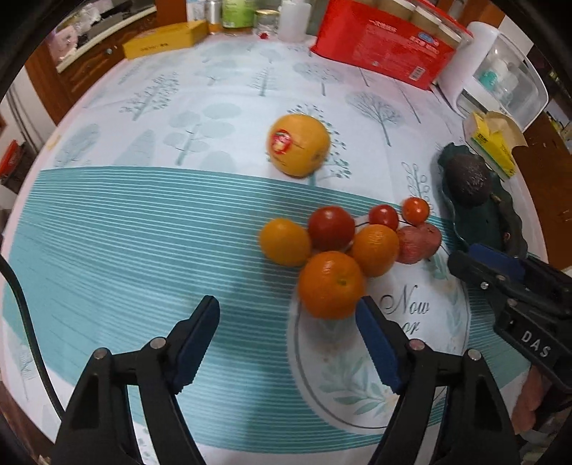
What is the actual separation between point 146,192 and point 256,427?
0.208 meters

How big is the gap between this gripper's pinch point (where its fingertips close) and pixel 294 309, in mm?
23

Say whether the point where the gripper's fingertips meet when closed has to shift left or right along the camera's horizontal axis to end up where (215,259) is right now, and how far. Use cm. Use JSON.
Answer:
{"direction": "left", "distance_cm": 5.0}

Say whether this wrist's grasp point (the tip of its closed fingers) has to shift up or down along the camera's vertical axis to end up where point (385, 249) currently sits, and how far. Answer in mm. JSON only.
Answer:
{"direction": "up", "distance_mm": 30}

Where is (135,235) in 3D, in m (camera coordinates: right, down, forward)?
(-0.121, -0.006, 0.149)

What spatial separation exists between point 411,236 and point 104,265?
0.251m

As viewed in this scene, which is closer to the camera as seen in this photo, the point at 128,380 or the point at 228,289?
the point at 128,380

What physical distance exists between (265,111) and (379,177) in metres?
0.143

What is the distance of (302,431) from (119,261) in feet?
0.631

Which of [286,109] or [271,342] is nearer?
[271,342]

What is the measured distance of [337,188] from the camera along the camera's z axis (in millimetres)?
188

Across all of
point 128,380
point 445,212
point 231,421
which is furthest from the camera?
point 445,212

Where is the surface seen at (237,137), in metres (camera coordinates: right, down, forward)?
(-0.046, -0.102, 0.195)

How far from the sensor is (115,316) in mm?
126

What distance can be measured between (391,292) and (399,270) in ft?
0.068

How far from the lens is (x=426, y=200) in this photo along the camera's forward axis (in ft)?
0.665

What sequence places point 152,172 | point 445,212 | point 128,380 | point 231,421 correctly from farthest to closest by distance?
point 445,212 → point 152,172 → point 231,421 → point 128,380

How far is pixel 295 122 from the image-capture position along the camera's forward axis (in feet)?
0.493

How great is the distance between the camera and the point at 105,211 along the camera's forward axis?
151mm

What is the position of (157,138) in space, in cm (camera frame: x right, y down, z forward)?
(-13.5, -10.9, 18.5)

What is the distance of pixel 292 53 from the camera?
0.288 meters

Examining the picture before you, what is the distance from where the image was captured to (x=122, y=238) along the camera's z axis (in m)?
0.147

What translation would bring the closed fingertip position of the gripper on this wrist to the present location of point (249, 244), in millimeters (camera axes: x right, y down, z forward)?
(-26, -33, 30)

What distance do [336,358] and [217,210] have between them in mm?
144

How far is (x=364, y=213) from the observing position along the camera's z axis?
0.183 m

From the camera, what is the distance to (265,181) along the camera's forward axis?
181 millimetres

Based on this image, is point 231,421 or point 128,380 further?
point 231,421
